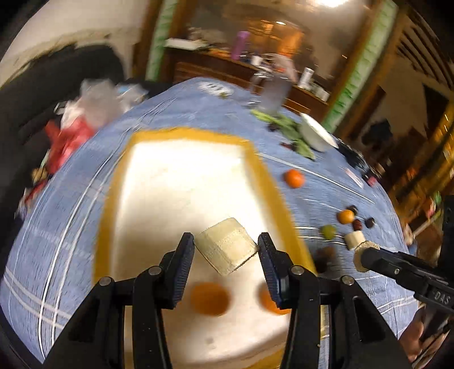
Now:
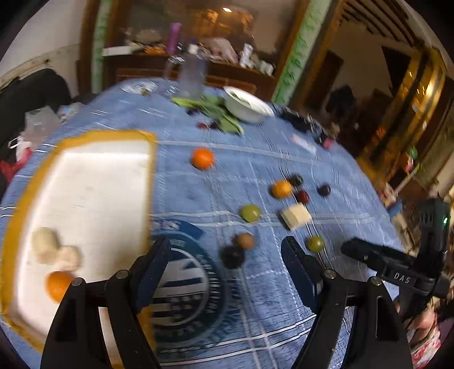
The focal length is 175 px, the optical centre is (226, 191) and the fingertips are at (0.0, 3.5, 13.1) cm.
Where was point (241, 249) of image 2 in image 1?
[328, 259]
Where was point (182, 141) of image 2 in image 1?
[272, 157]
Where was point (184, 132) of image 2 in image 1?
[270, 148]
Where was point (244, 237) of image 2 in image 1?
[325, 250]
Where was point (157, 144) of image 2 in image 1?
[255, 155]
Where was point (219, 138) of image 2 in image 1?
[299, 161]
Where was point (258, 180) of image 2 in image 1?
[329, 205]
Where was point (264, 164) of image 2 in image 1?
[332, 192]
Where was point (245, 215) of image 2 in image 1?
[325, 233]
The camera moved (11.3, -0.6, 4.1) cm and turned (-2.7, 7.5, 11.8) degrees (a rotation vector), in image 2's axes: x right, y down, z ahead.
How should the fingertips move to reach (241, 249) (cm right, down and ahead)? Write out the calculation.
In image 1: (328, 259)
Lens distortion: too large to triangulate
Depth ≈ 17.9 cm
Right of the camera ≈ 1.7 cm
Down from the camera ≈ 6.3 cm
Offset = (right, down, depth) − fingertips = (1.7, 6.3, 17.9) − (0.0, 3.5, 13.1) = (1.7, 2.8, 4.8) cm
Would closing now pinch that exact spot? no
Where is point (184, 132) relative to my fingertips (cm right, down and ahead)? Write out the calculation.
In image 1: (270, 148)
Lens distortion: too large to triangulate
Depth ≈ 31.0 cm
Right of the camera ≈ -8.0 cm
Down from the camera ≈ -11.0 cm
Offset = (right, down, depth) − fingertips = (-8.0, -11.0, 31.0) − (0.0, 3.5, 13.1) = (-8.0, -14.5, 17.9) cm
Would closing now pinch that exact spot? no
